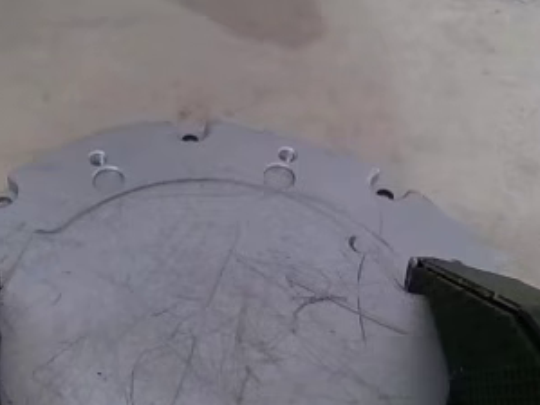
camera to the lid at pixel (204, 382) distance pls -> It's roughly 0.090 metres from the lens.
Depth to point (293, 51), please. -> Point (293, 51) sits about 0.180 metres away.
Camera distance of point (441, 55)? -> Point (441, 55) sits about 0.184 metres away.
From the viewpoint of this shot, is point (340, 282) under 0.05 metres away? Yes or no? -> no
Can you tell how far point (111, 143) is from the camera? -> Point (111, 143) sits about 0.115 metres away.
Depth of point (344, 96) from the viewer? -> Point (344, 96) sits about 0.174 metres away.
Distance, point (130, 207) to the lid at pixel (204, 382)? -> Close to 0.030 metres.
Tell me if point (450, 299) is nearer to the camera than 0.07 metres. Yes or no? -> no
